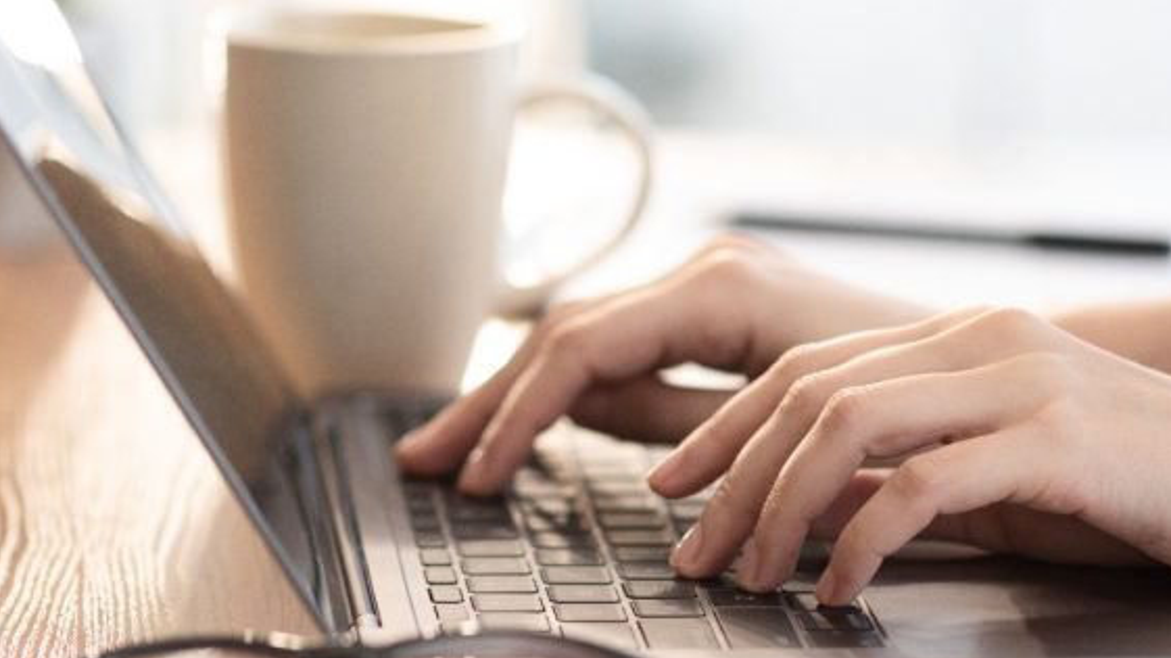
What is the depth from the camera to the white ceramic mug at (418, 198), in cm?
101.2
